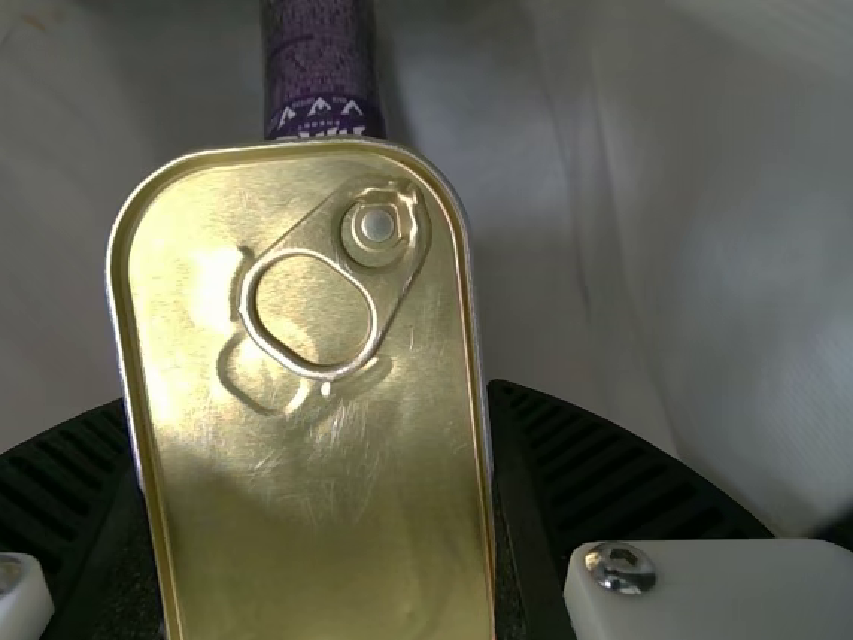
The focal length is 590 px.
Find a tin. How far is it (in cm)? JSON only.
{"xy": [291, 284], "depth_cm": 8.7}
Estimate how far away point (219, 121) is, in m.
0.296
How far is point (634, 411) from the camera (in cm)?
24.0
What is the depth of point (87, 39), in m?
0.316
